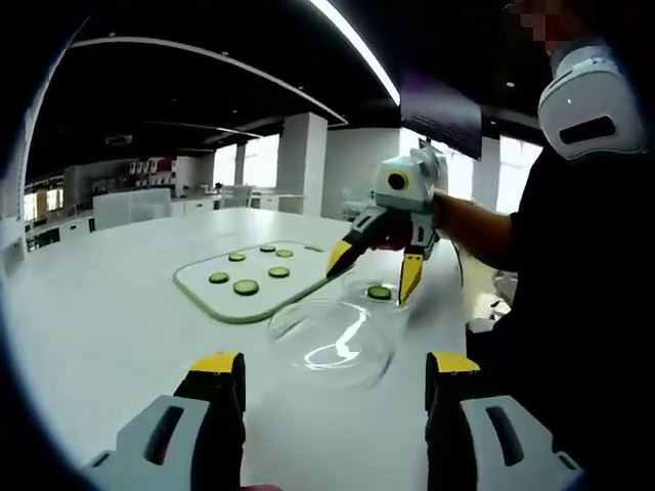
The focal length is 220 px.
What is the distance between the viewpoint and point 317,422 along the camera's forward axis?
0.336 feet

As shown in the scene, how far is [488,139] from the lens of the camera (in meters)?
3.42

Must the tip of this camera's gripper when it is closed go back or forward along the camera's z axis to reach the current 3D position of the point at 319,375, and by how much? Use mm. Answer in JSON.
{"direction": "forward", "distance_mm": 20}

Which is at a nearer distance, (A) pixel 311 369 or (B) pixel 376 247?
(A) pixel 311 369

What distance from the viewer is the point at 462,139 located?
0.86 meters

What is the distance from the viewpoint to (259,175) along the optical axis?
5.49 metres

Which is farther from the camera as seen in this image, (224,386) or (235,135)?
(235,135)

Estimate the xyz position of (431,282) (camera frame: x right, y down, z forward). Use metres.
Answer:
(0.162, 0.056, 0.335)

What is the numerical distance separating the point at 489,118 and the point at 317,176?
4035 mm

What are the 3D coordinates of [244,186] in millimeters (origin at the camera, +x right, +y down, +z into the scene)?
(-1243, -865, 2713)

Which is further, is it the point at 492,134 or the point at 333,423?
the point at 492,134

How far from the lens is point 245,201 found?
2.76m

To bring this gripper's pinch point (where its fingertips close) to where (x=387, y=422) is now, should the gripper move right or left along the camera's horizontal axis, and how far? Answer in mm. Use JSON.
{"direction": "right", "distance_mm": 36}

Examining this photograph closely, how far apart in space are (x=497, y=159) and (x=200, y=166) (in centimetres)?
770.8

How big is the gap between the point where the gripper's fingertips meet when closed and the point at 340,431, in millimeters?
66

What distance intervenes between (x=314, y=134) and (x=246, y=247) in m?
4.71

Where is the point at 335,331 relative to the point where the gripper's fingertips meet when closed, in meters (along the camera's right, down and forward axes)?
(0.003, 0.031, 0.078)

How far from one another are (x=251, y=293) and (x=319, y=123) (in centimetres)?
511.8

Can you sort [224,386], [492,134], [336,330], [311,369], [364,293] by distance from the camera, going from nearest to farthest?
1. [224,386]
2. [311,369]
3. [336,330]
4. [364,293]
5. [492,134]

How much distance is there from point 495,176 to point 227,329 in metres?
5.19

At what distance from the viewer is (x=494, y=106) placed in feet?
7.78

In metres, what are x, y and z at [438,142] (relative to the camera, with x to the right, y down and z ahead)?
(0.482, -0.495, 0.832)

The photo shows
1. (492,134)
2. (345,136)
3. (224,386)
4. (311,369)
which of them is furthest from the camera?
(345,136)

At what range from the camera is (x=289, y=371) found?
145mm

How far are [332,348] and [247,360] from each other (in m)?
0.07

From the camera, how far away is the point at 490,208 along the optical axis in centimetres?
374.0

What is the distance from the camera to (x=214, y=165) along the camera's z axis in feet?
18.02
